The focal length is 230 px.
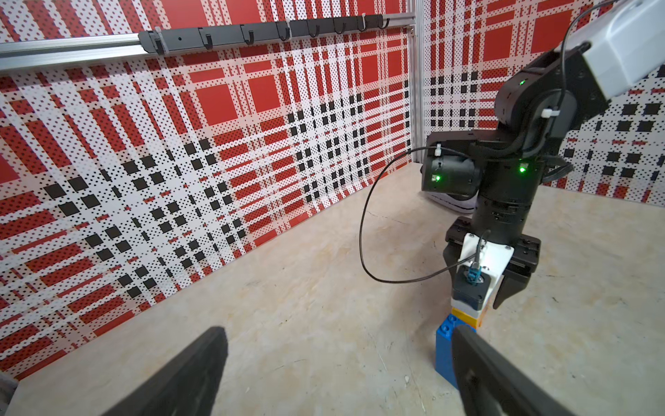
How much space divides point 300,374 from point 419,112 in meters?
0.892

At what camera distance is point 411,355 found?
329 millimetres

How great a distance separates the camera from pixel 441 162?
27.4 centimetres

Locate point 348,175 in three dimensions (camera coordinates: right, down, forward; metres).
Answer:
(0.046, -0.099, 0.832)

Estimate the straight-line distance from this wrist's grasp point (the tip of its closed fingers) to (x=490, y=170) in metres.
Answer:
0.272

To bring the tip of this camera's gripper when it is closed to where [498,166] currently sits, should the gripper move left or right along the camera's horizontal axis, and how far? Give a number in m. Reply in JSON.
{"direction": "right", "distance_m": 0.185}

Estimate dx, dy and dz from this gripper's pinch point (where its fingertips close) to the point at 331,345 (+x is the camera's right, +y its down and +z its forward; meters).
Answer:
(-0.007, 0.154, 0.269)

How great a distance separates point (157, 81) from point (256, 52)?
216 mm

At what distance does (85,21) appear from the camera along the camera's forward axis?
0.367 m

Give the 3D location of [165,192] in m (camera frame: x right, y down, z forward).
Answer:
(-0.370, -0.026, 0.504)

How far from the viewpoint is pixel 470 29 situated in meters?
0.694

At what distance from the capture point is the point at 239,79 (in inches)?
21.01

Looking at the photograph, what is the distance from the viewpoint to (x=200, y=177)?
541 mm

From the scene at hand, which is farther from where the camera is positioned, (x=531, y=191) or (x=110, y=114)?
(x=110, y=114)

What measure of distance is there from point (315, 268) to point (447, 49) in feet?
2.532

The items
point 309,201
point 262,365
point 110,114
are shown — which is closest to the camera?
point 262,365

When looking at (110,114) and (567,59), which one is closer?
(567,59)

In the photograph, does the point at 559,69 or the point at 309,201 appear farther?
the point at 309,201

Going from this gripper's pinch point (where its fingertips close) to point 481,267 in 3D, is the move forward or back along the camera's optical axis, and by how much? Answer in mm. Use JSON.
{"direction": "forward", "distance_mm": 158}

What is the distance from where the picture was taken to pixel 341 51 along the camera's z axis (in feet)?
2.218

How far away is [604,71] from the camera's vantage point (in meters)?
0.202

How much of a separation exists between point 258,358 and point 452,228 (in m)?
0.350

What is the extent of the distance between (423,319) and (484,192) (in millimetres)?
207

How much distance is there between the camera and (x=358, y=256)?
52.2 centimetres

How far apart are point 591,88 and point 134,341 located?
0.732 m

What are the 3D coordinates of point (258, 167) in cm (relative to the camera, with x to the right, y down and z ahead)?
(-20.7, -9.4, 62.3)

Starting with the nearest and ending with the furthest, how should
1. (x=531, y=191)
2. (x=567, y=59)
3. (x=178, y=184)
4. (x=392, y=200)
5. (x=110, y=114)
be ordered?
(x=567, y=59), (x=531, y=191), (x=110, y=114), (x=178, y=184), (x=392, y=200)
